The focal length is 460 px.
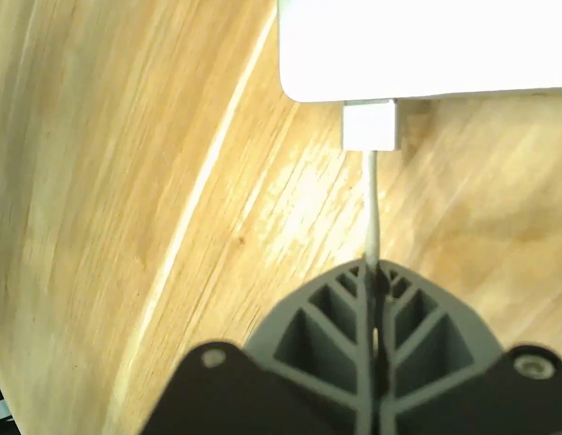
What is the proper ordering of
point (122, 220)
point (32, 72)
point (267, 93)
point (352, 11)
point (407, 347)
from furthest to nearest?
point (32, 72), point (122, 220), point (267, 93), point (352, 11), point (407, 347)

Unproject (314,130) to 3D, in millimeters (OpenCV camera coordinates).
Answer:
(10, -29, 152)

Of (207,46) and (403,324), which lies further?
(207,46)

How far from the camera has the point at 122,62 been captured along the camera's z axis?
222mm

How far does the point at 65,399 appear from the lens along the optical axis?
0.333 meters

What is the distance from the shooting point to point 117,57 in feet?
0.737

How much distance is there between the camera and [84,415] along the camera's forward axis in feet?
1.032

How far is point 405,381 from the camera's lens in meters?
0.079

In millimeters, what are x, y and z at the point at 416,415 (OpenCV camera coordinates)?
(20, 31, 70)

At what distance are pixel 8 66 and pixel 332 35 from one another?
301mm

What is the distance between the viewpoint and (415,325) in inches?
3.74

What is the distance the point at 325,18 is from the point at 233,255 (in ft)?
0.332

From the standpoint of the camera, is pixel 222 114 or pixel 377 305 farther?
pixel 222 114

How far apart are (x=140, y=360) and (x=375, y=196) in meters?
0.176

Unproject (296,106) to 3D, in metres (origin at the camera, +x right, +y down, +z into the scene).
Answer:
(0.004, -0.037, 0.155)

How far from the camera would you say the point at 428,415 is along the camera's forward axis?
70mm

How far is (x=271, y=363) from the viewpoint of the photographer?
8.4 centimetres

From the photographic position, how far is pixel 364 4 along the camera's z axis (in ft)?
0.369

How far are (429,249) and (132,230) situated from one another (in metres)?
0.154

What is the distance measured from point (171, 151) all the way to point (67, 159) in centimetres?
10.3

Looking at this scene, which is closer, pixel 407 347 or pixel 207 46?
pixel 407 347

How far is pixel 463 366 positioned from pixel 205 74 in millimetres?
148

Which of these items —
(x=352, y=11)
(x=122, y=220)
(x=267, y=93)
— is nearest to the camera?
(x=352, y=11)
